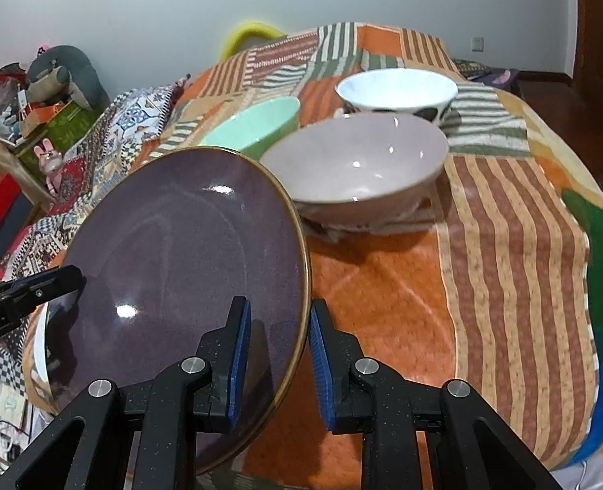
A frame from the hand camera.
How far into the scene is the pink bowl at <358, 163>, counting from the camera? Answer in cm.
About 28.3 centimetres.
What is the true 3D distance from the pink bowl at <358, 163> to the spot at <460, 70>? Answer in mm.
Roughly 1364 millimetres in a straight line.
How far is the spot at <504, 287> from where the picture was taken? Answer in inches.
It's 7.1 inches away.
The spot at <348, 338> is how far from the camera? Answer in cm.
The spot at <348, 338> sits about 9.5 centimetres away.
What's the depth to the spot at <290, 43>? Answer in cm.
Somewhere near 67.8 centimetres.
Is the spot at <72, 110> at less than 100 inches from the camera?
yes
